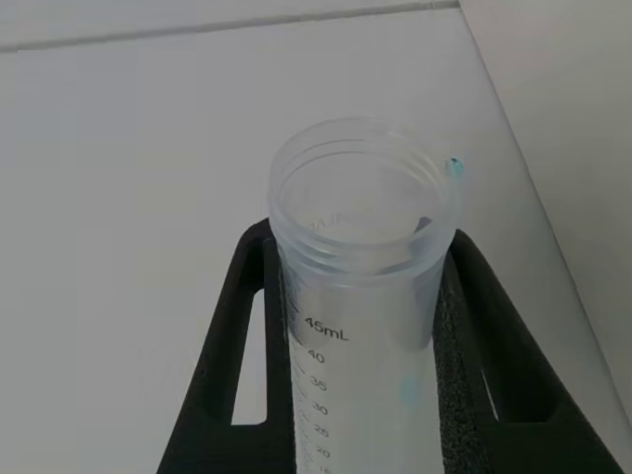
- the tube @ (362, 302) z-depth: 10.8 cm
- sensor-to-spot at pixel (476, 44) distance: 39.0 cm
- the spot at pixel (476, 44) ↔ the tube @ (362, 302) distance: 32.7 cm
